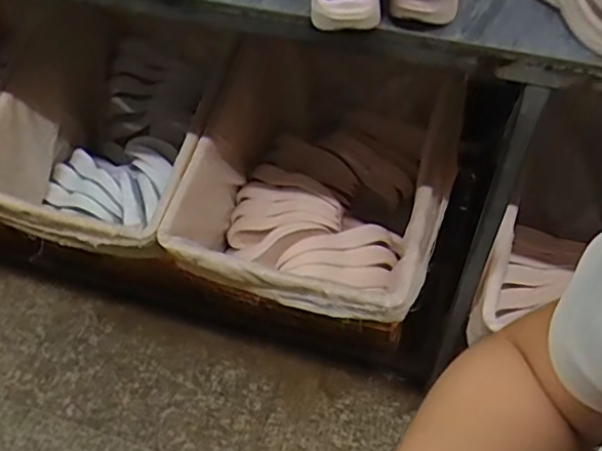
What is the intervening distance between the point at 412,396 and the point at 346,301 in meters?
0.487

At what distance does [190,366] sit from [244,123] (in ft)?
2.062

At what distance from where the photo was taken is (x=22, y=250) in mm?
1588

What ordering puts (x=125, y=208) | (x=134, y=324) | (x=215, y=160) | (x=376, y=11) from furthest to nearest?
(x=134, y=324), (x=125, y=208), (x=215, y=160), (x=376, y=11)

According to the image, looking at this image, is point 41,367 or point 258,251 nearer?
point 258,251

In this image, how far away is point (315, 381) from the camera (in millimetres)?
1464

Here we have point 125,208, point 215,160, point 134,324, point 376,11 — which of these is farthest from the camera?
point 134,324

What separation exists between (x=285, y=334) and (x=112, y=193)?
0.536 meters

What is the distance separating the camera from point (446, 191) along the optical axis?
1.277m

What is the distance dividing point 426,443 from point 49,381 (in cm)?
139.4

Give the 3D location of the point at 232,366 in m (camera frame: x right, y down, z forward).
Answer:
(-0.173, 0.354, 1.508)

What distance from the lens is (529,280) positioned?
1.299 m

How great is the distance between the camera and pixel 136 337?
1548 mm

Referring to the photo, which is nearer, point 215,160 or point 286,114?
point 215,160

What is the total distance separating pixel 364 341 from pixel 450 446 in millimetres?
983

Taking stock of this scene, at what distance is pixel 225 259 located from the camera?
1082 mm

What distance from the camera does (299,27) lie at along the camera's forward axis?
77.5 centimetres

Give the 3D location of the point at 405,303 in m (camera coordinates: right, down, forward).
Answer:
(0.177, 0.133, 1.019)

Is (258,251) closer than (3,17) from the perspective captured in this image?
Yes

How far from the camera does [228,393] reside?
1.463m

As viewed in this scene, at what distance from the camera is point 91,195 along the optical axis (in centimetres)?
143.1

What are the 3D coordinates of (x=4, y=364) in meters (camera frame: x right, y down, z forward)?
(-0.748, 0.351, 1.515)

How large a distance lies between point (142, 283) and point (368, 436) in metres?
0.681
